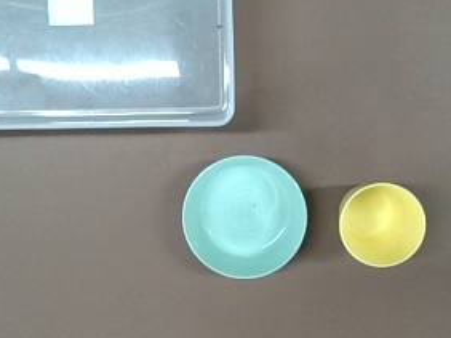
Prompt: With respect to the small white sticker at (69, 5), is the cup at (383, 221) on the right or the left as seen in the photo?
Response: right

Prompt: The cup at (383, 221) is the goal: which vertical direction on screen gets the small white sticker at (69, 5) there?
Response: down

Prompt: Fingers open to 18 centimetres. Is the cup at (383, 221) narrow enough for them? True or false?
Response: True.

